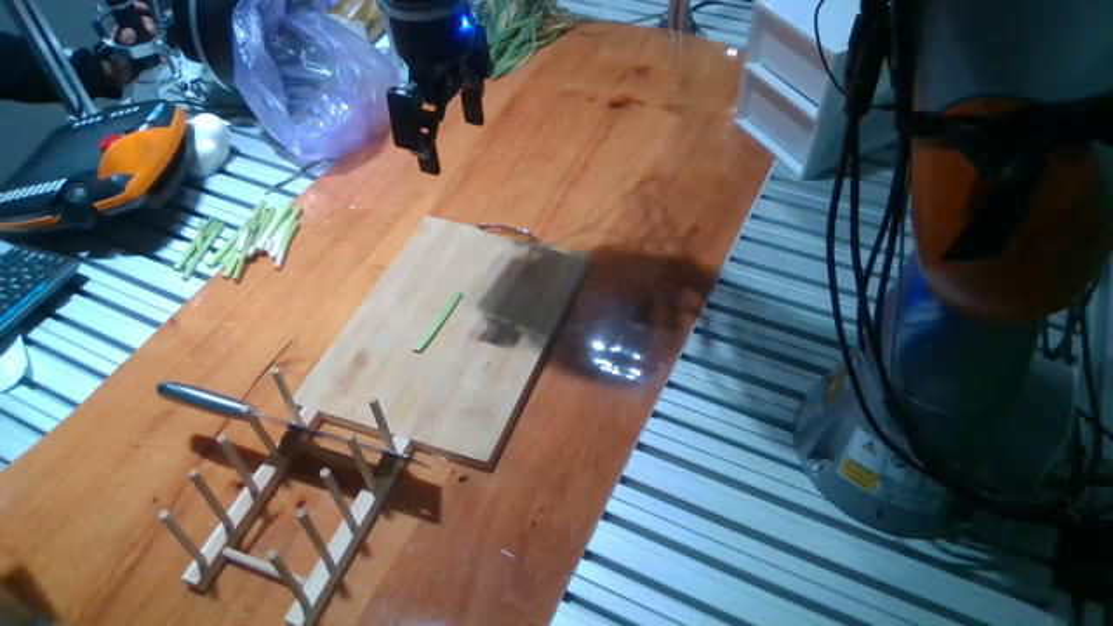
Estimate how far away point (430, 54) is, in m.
0.721
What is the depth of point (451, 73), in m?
0.773
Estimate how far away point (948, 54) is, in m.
0.477
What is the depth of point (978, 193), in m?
0.484
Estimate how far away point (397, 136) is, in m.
0.759
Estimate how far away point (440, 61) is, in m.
0.728
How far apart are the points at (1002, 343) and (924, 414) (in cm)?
15.5
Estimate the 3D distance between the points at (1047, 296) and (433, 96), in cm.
53.3
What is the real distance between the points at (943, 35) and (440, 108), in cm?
44.8
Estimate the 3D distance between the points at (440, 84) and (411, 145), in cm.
6.4
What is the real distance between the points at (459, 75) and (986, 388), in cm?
54.9
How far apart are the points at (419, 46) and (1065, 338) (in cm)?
55.5
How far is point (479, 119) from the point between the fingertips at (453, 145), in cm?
4.4
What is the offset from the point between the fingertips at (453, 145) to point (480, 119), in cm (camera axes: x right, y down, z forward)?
2.8, -3.1, 1.6
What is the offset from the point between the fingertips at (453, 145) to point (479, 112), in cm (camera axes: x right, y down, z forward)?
2.7, -3.7, 1.0
